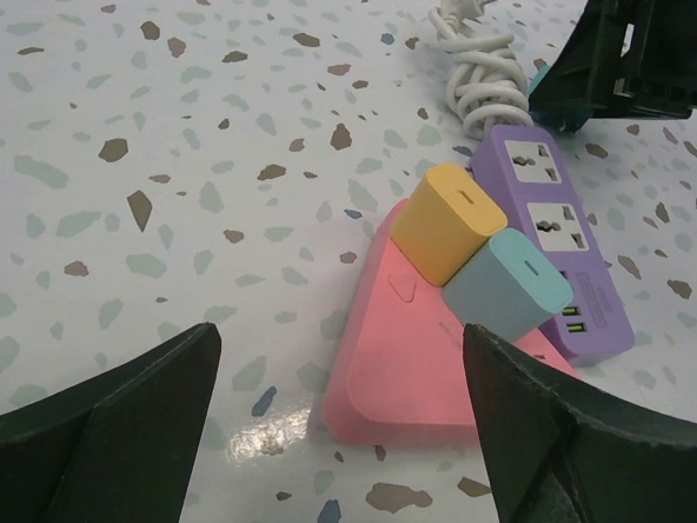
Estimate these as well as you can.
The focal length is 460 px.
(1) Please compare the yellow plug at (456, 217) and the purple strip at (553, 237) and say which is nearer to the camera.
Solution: the yellow plug
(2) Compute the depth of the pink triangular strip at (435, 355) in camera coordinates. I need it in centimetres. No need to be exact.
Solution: 20 centimetres
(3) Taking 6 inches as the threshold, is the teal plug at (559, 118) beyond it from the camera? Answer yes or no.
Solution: yes
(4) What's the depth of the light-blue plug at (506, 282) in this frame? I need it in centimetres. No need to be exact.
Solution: 19 centimetres
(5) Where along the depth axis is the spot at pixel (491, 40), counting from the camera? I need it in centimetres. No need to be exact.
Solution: 31 centimetres
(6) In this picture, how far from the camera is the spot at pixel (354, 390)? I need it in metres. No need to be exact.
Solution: 0.18 metres
